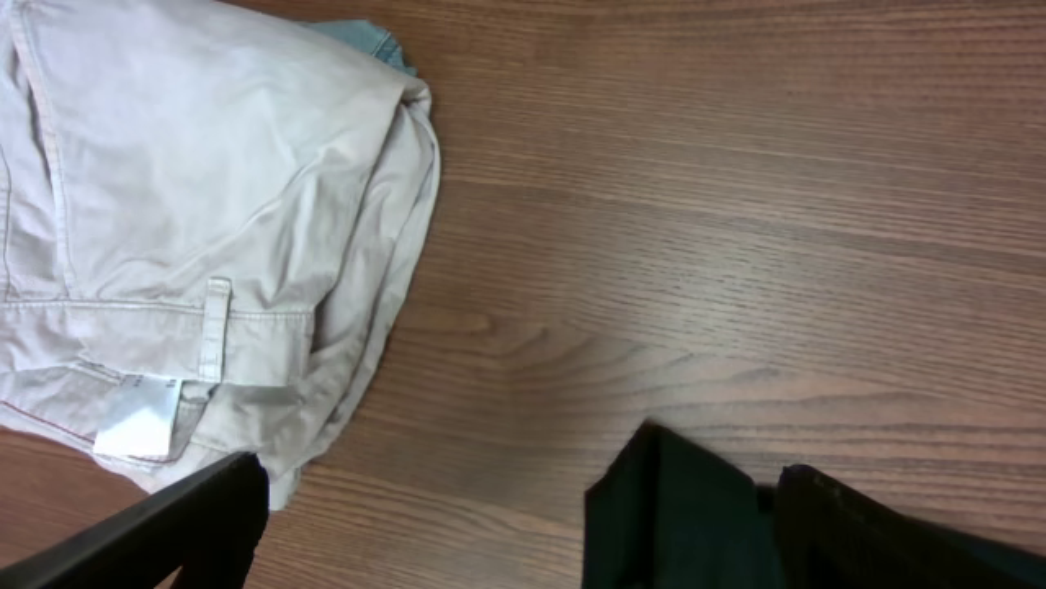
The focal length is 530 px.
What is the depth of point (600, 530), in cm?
33.5
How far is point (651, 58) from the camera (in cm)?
34.8
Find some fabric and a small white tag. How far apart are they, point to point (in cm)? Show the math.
Fabric: pixel (219, 152), depth ≈ 28.8 cm
Small white tag: pixel (143, 403), depth ≈ 27.7 cm
Gap in the image plane ≈ 13.9 cm
Depth gap = 28.8 - 27.7 = 1.1 cm
Straight-line distance = √(gap in the image plane² + depth gap²) = √(13.9² + 1.1²) = 13.9 cm
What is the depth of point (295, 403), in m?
0.31
